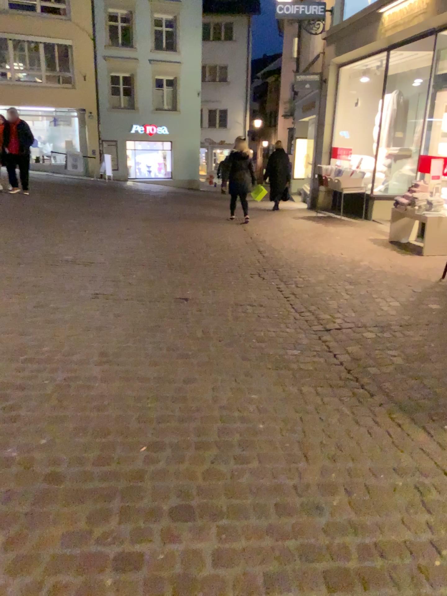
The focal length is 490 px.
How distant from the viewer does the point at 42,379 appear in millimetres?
2678

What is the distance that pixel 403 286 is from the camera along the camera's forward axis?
4.87 metres

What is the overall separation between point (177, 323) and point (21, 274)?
68.4 inches

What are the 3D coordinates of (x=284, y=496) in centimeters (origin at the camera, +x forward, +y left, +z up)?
(191, -24, -79)

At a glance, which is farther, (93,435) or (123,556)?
(93,435)

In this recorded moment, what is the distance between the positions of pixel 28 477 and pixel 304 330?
2291 millimetres

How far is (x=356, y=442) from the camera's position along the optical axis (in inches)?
91.0

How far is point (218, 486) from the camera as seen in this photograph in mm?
1945

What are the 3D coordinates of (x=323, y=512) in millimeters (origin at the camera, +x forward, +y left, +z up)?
(1837, -377, -823)

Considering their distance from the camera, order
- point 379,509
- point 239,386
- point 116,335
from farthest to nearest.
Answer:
point 116,335
point 239,386
point 379,509

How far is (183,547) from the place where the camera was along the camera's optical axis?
1645 mm

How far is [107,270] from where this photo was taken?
4863 mm

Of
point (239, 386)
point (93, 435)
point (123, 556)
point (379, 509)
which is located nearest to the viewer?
point (123, 556)

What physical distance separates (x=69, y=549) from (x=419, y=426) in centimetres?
173

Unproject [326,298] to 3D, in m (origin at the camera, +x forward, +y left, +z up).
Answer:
(4.50, -0.94, -0.06)

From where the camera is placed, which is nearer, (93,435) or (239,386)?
(93,435)

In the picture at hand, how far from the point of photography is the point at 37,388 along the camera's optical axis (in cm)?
258

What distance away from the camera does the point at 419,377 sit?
3.01m

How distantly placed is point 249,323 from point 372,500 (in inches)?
77.8

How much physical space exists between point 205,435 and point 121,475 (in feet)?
1.51

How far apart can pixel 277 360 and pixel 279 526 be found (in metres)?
1.47

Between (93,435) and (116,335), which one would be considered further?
(116,335)

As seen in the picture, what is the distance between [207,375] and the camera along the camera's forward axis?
2.89 m
